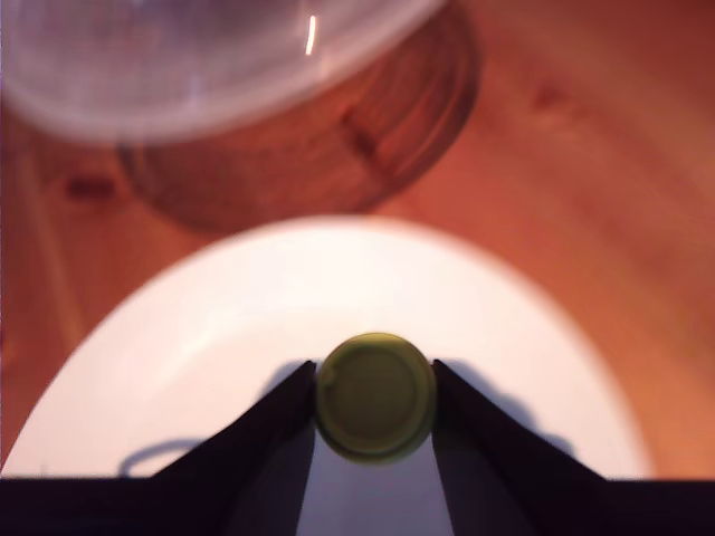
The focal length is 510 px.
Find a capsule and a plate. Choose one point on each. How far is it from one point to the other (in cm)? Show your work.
Capsule: at (375, 396), depth ≈ 11.7 cm
Plate: at (223, 334), depth ≈ 19.2 cm
Difference across the image ≈ 5.6 cm
Depth difference = 19.2 − 11.7 = 7.5 cm
Straight-line distance = √(difference across the image² + depth difference²) = √(5.6² + 7.5²) = 9.4 cm
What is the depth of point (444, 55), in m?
0.267
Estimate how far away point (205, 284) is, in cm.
19.6
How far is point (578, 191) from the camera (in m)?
0.217
